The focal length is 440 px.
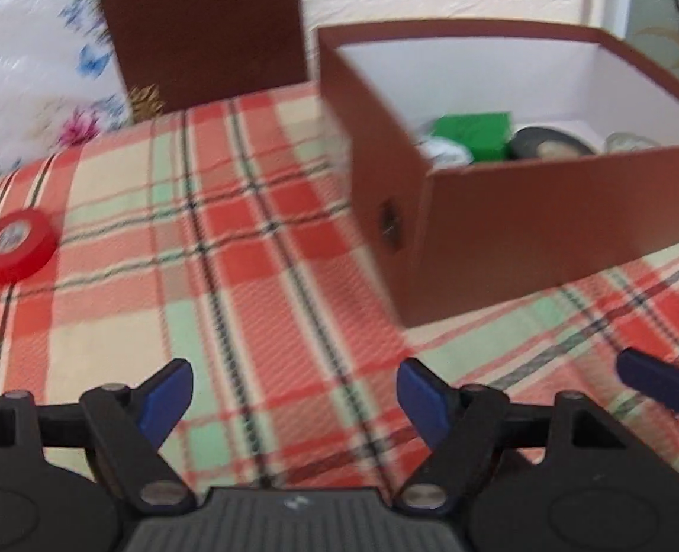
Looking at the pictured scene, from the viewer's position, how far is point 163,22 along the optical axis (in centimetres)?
36.8

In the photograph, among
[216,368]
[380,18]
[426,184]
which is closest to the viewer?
[426,184]

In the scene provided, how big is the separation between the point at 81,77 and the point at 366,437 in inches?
17.02

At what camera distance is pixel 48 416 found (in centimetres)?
7.9

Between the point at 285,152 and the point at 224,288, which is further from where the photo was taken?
the point at 285,152

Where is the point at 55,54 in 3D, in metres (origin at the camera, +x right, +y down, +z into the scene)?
(-0.283, -0.227, 0.339)

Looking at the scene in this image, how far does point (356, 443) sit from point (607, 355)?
0.484 ft

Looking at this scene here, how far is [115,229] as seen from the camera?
0.299m

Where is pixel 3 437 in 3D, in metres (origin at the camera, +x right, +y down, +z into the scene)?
(-0.071, 0.036, 0.070)

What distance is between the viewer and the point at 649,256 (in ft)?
0.880

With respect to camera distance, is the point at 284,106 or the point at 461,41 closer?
the point at 461,41

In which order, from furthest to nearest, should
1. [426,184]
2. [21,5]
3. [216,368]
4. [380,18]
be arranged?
[380,18], [21,5], [216,368], [426,184]

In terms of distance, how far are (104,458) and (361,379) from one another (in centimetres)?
15.9

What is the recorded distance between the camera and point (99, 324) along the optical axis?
0.239 m

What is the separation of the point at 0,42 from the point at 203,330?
380 millimetres

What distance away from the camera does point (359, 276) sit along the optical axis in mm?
263

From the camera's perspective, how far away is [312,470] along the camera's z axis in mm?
183

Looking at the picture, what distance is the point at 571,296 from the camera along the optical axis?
0.245 m

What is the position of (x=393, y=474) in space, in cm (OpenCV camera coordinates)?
(2.6, 8.7, 18.1)

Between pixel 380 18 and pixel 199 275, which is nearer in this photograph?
pixel 199 275

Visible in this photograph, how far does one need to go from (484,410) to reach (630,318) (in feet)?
0.668

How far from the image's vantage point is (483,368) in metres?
0.215

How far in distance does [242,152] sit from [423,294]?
0.217 m
